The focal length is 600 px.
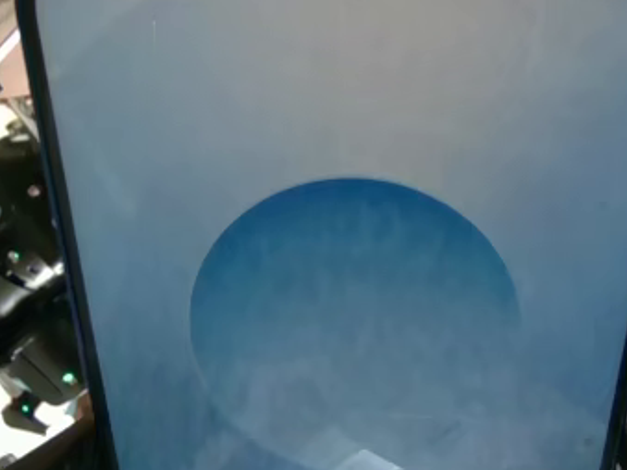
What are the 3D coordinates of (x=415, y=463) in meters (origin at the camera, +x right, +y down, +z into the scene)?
(0.015, 0.033, 0.086)

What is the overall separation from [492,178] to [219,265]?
0.117 ft

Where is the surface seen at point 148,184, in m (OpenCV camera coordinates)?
(-0.020, -0.006, 0.075)

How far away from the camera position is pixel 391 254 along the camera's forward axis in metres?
0.075

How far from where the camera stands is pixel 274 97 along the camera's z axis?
0.070 metres

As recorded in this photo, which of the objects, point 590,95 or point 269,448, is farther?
point 269,448

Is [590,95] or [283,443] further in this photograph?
[283,443]

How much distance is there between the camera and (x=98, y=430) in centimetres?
9.0

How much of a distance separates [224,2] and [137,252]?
3.2 cm

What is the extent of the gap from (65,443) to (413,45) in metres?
0.068

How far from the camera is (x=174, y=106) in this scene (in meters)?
0.071

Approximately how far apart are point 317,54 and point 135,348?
0.046m

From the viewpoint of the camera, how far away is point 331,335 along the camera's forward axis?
8.0 cm

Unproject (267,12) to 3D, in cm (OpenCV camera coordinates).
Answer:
(-0.5, -2.5, 6.7)

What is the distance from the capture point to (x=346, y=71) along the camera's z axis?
0.223ft

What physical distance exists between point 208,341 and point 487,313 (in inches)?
1.46

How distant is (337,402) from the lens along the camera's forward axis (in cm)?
8.3

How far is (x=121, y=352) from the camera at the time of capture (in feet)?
0.276

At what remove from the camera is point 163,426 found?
88mm
